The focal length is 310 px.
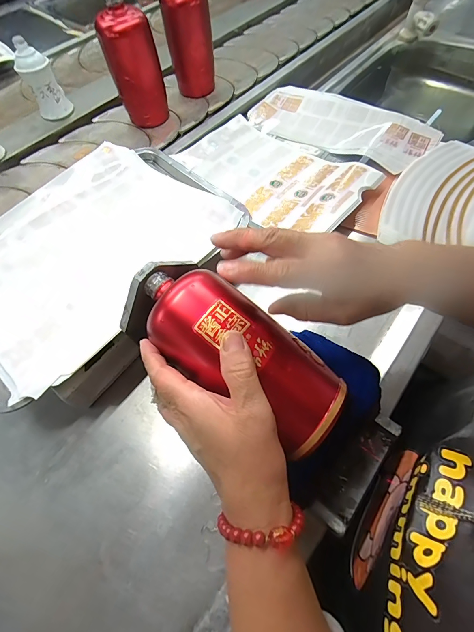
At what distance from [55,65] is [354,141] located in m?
0.77

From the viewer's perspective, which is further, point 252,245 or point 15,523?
point 15,523

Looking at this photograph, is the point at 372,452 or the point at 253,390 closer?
the point at 253,390

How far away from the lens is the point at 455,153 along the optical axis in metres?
0.47

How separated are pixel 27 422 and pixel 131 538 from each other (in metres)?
0.17

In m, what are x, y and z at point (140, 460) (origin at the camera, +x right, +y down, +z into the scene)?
(-0.096, 0.143, 0.338)

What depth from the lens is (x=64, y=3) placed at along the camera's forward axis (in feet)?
3.23

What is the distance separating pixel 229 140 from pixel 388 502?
0.56 m

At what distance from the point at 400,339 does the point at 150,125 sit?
565mm

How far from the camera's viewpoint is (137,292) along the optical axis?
288mm

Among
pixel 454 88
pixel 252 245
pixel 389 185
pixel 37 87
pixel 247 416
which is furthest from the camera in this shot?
pixel 454 88

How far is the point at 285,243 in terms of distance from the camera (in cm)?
22.5

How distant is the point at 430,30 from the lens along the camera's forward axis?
25.53 inches

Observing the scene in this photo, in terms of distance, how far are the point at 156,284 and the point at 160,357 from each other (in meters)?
0.07

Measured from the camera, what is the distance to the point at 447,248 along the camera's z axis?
10.07 inches

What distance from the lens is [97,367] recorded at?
14.72 inches

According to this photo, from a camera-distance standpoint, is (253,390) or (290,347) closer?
(253,390)

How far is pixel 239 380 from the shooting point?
0.694 ft

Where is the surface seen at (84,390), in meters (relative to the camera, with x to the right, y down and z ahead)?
(-0.171, 0.080, 0.369)

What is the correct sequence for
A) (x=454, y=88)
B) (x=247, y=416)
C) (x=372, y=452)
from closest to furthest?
1. (x=247, y=416)
2. (x=372, y=452)
3. (x=454, y=88)

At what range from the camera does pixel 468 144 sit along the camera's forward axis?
478mm

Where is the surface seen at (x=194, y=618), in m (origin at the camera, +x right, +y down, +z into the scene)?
(-0.034, 0.241, 0.283)

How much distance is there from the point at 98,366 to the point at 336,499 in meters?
0.28
